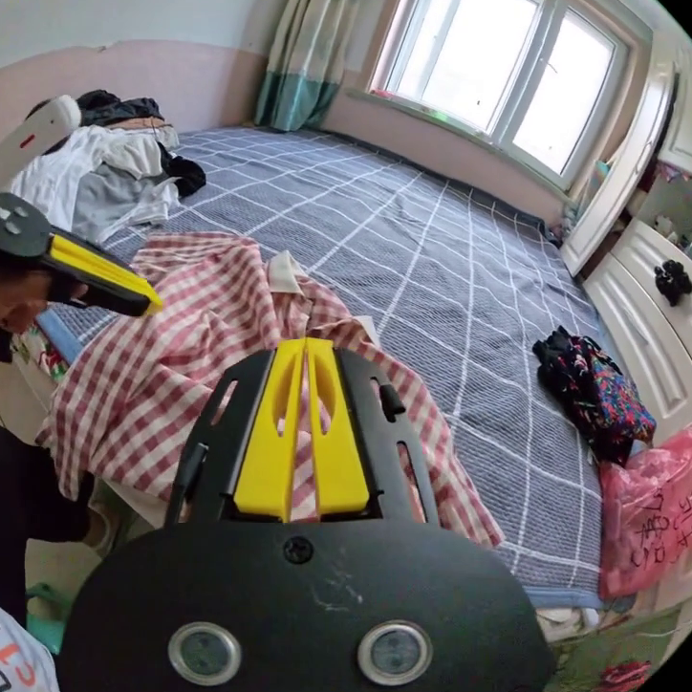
### Which one is closer to the lens, point column 484, row 363 or point column 380, row 212, in this image?
point column 484, row 363

### which one is more distant point column 246, row 169 or point column 179, row 250
point column 246, row 169

### how far away is point column 484, row 363 from point column 179, row 250
Report lengths in cm. Leave out the unit.
60.0

### Need depth of point column 422, row 182 from the camera. Report lengths in cm. Leave out the unit.
128.5

### Give me the range from the camera to point column 335, row 493. Report lengths in cm. Leave out the unit.
6.2

### What depth would a depth sensor at the camera report for point column 231, row 491 in cm? Leave out the unit.
5.8

### Between point column 422, row 182 and point column 335, row 493, how far is it in cm? Leave out the unit.
159.6

